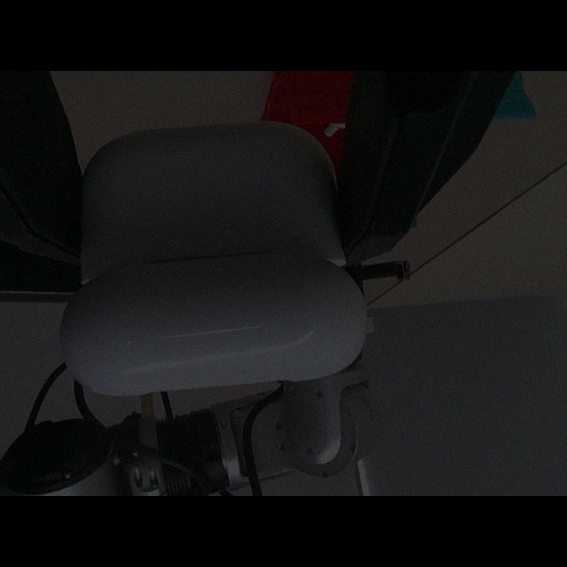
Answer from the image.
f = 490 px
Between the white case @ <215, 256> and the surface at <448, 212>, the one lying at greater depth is the surface at <448, 212>.
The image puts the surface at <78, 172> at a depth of 9.0 centimeters.
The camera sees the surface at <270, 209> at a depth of 9.0 centimeters.
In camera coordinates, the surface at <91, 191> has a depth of 8.8 centimeters.
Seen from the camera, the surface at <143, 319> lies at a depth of 7.5 centimeters.
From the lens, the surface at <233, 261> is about 8.2 centimeters away.
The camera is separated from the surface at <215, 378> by 8.1 centimeters.
